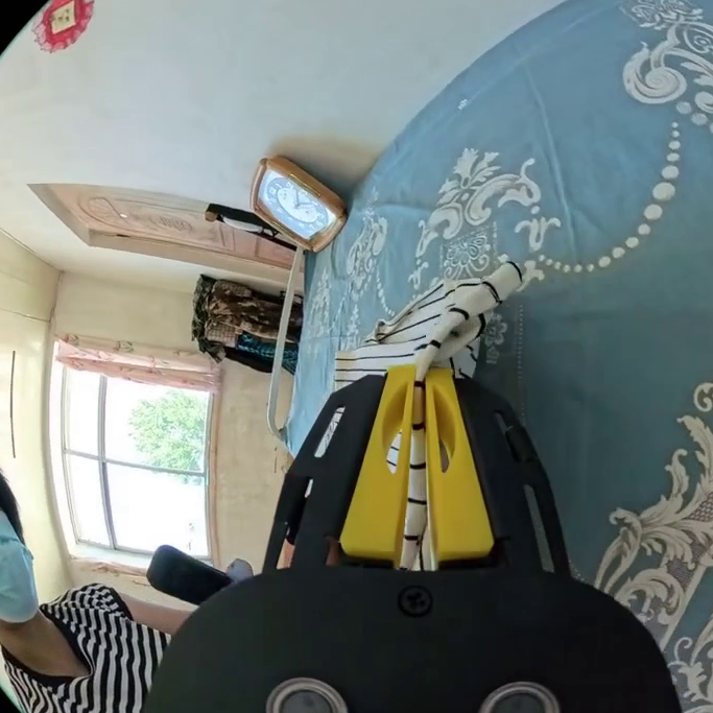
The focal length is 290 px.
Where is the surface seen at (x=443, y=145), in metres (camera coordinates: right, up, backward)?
(0.158, 0.445, -0.506)

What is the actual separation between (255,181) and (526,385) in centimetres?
124.8

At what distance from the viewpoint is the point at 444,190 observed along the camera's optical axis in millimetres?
480

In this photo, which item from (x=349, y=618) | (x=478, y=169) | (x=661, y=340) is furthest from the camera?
(x=478, y=169)

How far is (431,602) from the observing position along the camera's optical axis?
0.133 feet

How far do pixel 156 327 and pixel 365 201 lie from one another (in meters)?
3.385

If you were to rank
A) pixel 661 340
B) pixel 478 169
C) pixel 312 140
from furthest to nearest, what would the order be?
1. pixel 312 140
2. pixel 478 169
3. pixel 661 340

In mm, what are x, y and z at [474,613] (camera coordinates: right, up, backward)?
(19, -46, -36)

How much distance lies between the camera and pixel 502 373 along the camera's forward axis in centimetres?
30.2

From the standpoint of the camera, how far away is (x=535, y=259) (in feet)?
0.921

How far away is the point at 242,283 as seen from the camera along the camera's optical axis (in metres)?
2.760

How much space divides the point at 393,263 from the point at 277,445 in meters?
3.594

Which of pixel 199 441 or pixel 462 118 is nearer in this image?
pixel 462 118

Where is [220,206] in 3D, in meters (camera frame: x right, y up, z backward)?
(-0.769, 0.810, -1.431)

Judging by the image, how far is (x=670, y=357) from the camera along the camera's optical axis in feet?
0.437

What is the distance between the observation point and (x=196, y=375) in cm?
333.9

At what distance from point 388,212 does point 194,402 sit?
3704 mm

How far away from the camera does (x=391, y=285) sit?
0.618m

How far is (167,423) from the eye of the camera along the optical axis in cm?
343.6

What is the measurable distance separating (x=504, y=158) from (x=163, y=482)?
4.691 m

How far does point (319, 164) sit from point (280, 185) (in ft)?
0.627

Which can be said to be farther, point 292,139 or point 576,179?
point 292,139

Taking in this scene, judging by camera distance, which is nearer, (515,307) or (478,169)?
(515,307)
